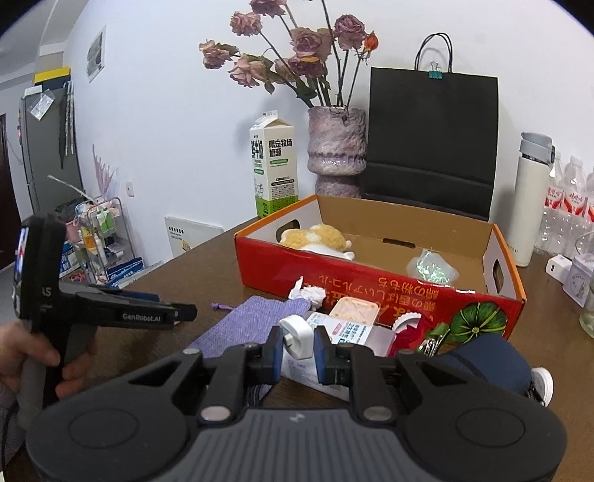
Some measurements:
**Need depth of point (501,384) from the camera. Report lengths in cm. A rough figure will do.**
14 cm

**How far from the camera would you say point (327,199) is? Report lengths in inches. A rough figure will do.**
19 in

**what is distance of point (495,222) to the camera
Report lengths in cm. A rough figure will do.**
49 cm

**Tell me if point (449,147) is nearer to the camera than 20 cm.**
no

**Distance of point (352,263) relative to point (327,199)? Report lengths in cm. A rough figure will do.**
26 cm

